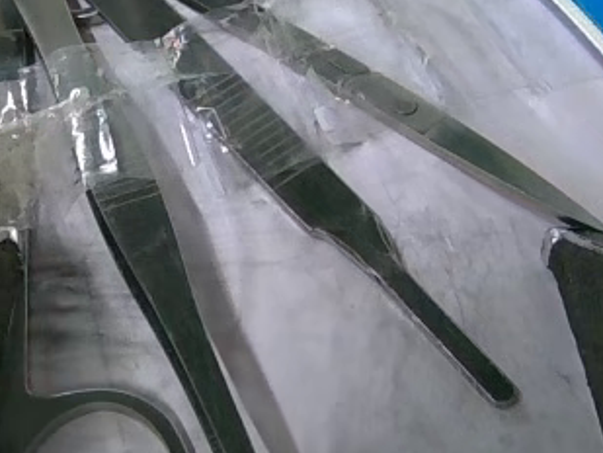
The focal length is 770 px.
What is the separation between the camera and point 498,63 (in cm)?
13.3

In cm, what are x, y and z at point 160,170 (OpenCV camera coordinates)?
(-2.1, -0.8, 11.3)

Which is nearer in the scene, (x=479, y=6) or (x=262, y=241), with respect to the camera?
(x=262, y=241)

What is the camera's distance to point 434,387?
0.101 meters

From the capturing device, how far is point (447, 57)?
13.3cm

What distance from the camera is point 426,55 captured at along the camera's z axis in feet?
0.438

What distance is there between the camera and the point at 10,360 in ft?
0.320

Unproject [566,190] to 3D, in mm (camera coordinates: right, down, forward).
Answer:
(39, -5, 118)

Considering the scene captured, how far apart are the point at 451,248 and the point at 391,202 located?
0.011 m

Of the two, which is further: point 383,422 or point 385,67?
point 385,67

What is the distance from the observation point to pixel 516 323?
0.106 metres

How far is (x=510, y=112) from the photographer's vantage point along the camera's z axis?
12.7 centimetres

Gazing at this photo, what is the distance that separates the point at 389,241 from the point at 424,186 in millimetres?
12

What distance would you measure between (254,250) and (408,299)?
22 millimetres

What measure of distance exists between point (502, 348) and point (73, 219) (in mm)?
61

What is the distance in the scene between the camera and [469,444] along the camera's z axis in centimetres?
9.7

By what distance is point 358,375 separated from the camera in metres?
0.101

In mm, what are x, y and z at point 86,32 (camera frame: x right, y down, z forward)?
(-37, -33, 127)
